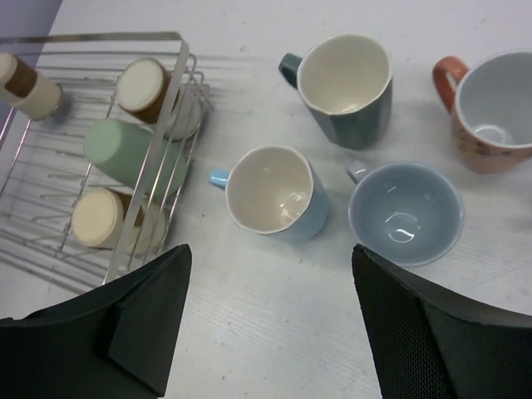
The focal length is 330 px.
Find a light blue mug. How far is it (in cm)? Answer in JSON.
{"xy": [276, 197], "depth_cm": 35.8}
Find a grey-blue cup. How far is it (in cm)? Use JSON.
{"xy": [405, 205], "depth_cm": 30.7}
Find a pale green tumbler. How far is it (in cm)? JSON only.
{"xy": [115, 145], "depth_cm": 33.3}
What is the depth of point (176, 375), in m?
0.391
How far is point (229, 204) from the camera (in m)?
0.292
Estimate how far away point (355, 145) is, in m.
0.356
